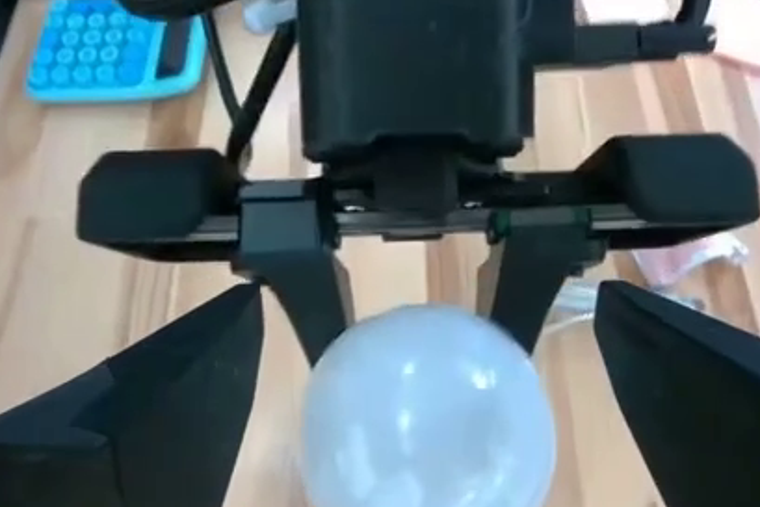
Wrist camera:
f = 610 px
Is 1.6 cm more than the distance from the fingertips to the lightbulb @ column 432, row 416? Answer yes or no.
No.

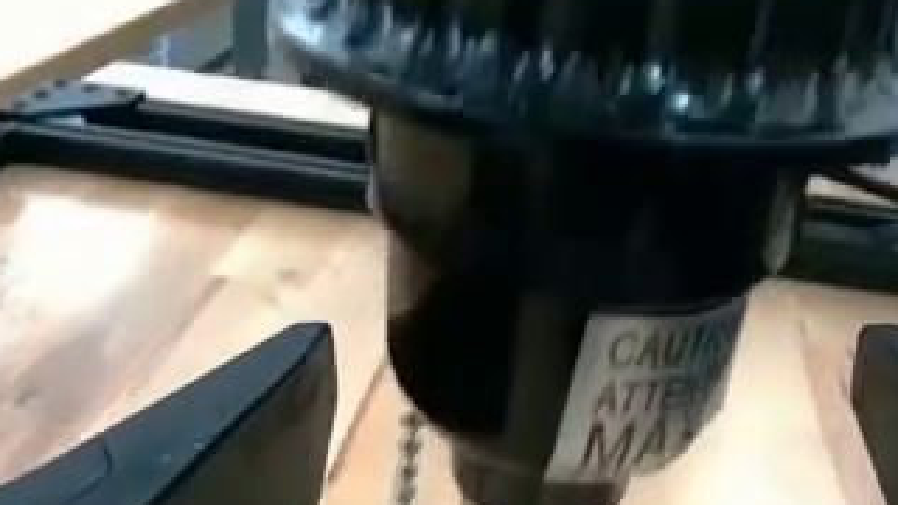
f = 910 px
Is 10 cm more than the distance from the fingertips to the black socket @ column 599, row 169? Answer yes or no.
Yes.

